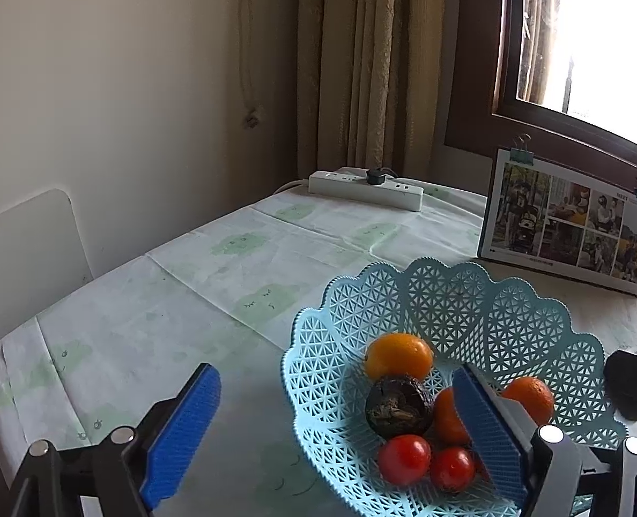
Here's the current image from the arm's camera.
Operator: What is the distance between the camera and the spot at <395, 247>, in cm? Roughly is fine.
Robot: Looks like 39 centimetres.
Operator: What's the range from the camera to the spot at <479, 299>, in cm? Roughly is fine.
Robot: The spot at <479, 299> sits about 25 centimetres away.
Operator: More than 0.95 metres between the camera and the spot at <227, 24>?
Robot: Nope
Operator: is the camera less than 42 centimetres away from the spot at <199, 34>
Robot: Nope
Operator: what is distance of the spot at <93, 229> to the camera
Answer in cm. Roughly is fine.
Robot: 54 centimetres.
